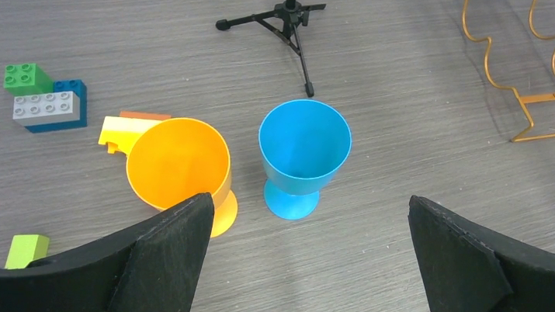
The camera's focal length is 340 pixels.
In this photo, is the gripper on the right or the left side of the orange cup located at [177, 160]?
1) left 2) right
2
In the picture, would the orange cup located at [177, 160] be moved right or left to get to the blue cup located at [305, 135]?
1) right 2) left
1
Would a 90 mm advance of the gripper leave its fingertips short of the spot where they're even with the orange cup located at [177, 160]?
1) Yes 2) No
1
